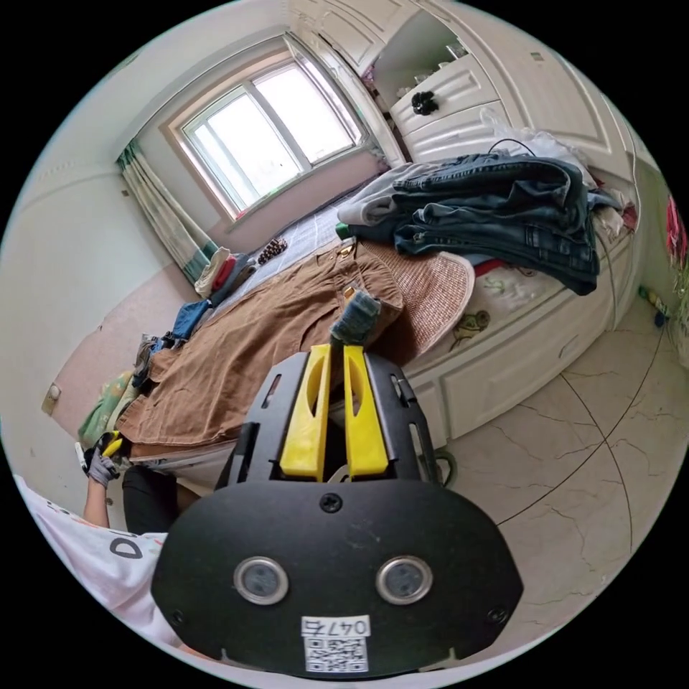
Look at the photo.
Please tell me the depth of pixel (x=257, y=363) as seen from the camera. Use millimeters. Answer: About 442 mm.
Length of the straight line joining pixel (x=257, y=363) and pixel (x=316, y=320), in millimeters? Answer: Somewhere around 170 mm.
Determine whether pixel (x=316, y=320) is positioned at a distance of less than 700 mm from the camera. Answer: yes
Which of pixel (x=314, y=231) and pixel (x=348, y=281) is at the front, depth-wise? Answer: pixel (x=348, y=281)
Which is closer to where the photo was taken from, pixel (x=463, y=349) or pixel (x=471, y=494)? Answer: Pixel (x=463, y=349).
